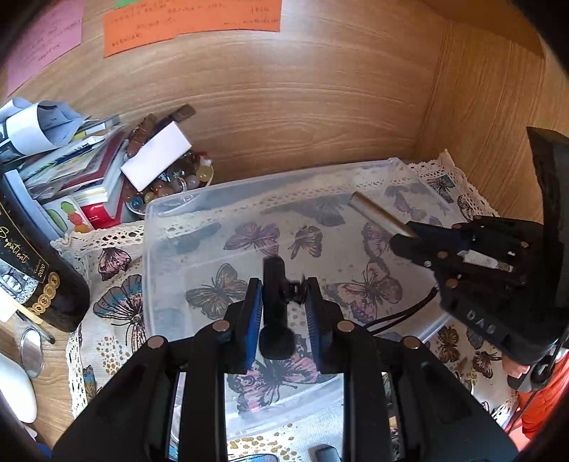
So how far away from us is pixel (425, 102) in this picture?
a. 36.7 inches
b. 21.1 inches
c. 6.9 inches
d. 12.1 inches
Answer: d
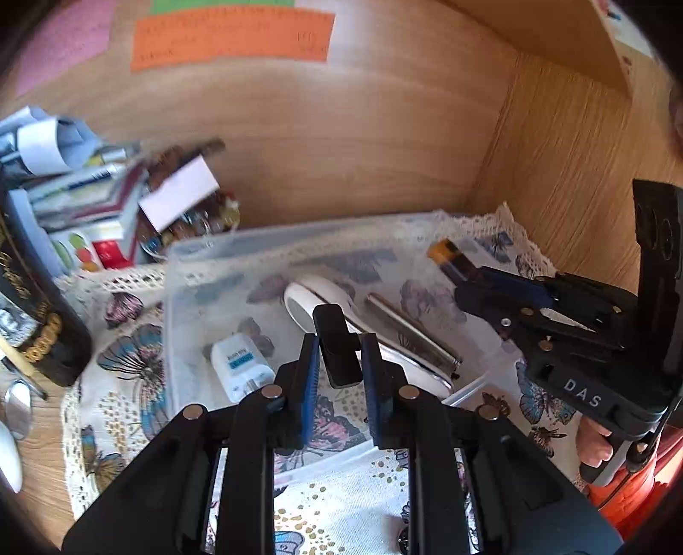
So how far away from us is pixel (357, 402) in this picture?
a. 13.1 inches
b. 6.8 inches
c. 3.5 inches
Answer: b
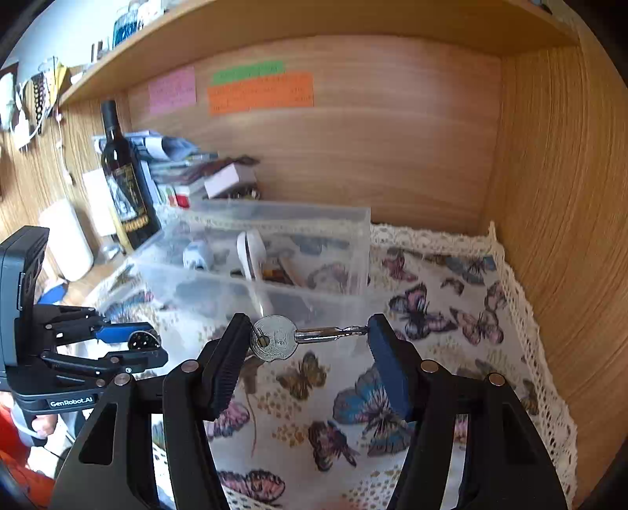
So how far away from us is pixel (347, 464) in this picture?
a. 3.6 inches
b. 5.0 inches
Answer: b
